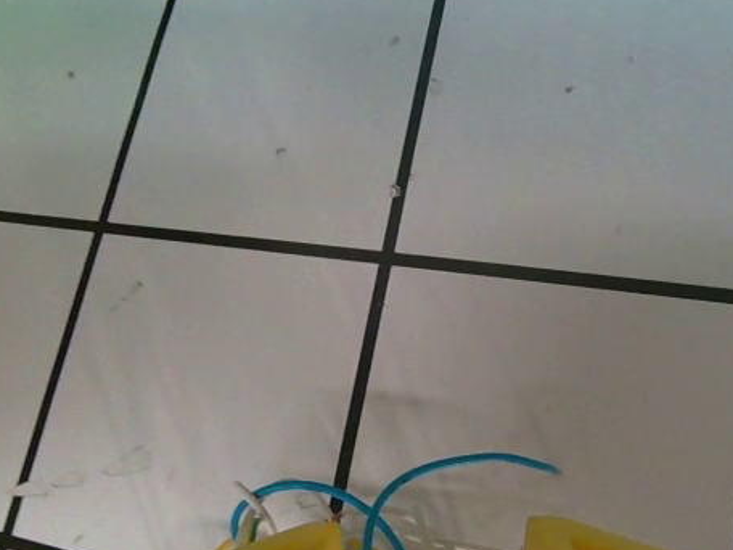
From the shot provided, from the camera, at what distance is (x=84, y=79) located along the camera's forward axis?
240 millimetres

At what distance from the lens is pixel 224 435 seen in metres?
0.182

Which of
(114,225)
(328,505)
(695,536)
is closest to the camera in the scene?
(695,536)

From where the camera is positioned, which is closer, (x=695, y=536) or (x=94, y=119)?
(x=695, y=536)

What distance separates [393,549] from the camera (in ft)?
0.511

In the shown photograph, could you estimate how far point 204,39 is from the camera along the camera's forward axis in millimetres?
230

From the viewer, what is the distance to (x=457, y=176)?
0.608ft

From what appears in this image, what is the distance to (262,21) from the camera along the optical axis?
224mm

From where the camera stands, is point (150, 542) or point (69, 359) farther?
point (69, 359)

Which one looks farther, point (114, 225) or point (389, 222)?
point (114, 225)

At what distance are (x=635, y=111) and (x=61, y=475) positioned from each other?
19.8 centimetres

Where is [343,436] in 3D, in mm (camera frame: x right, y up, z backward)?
(-6, -44, -171)

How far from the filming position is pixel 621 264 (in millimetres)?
163

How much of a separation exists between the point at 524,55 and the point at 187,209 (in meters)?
0.115

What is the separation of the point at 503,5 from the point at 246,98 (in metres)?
0.087

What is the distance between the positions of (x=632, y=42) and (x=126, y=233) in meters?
0.167

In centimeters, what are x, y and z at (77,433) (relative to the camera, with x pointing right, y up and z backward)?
(-8.7, -4.8, -19.6)

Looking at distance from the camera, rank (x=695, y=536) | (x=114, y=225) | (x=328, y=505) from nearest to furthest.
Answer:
1. (x=695, y=536)
2. (x=328, y=505)
3. (x=114, y=225)

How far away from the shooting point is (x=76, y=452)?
194mm

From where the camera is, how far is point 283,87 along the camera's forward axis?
0.700ft

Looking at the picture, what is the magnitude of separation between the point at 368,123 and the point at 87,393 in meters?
0.120

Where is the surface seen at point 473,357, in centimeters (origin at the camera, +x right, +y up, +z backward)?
(2.9, -2.2, -16.7)
